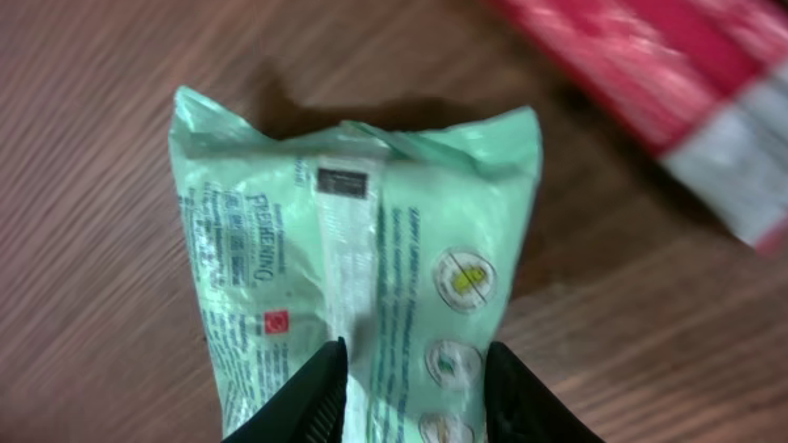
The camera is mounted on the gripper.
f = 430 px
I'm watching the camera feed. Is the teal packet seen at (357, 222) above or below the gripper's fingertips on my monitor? above
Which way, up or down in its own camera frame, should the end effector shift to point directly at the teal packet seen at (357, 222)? up
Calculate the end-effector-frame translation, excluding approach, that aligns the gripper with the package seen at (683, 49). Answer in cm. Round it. right 5 centimetres, up 7 centimetres
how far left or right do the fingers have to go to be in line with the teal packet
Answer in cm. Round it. left 1 centimetre
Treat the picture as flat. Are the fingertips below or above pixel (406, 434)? above
